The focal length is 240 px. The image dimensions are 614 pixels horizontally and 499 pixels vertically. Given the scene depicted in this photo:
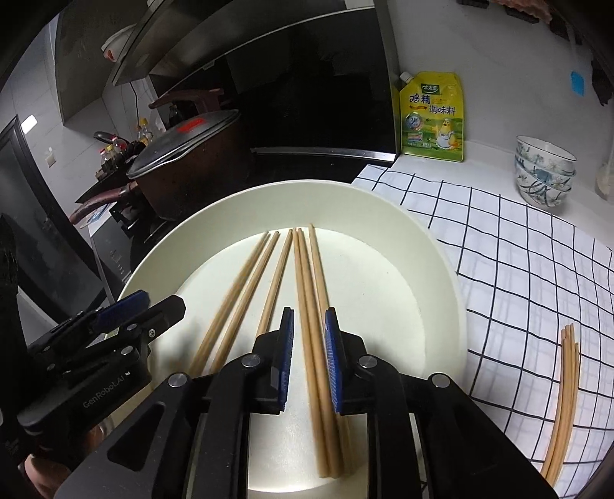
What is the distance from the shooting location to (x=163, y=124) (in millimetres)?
706

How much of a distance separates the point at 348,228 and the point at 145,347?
204 mm

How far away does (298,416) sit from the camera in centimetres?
14.0

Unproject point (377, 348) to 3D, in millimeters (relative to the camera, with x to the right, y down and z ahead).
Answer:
(51, 64, 162)

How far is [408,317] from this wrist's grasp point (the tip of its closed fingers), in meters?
0.09

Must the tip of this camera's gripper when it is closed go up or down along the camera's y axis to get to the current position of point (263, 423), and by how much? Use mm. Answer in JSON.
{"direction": "down", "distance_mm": 80}

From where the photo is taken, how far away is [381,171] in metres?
0.34

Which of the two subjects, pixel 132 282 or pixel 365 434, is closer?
pixel 365 434

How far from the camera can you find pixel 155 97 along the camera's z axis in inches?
23.75

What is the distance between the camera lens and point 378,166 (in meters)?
0.39

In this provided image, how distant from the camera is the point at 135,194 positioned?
28.7 centimetres

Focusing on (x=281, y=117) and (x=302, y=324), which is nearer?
(x=302, y=324)

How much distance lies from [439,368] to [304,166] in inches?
16.93

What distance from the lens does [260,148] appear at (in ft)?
1.84

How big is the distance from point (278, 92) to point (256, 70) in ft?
0.26

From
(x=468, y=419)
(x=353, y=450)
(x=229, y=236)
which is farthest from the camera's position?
(x=229, y=236)

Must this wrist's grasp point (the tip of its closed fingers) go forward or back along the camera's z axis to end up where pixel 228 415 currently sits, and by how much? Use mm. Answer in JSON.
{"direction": "back", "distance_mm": 77}

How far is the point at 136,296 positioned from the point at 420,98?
0.51m

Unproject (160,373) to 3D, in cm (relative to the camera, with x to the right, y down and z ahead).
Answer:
(-14.4, 10.9, 17.7)

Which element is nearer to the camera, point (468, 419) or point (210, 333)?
point (468, 419)

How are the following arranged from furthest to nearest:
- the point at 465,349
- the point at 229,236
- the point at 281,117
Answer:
the point at 281,117, the point at 229,236, the point at 465,349

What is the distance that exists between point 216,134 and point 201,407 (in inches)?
10.86

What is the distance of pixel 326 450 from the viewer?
0.387 ft

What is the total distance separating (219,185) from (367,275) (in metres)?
0.21

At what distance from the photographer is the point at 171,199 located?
0.26 metres

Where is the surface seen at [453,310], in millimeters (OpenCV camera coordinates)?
(83, 28, 115)

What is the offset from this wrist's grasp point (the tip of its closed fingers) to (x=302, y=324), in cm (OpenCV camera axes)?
(-0.6, 1.4, 5.5)
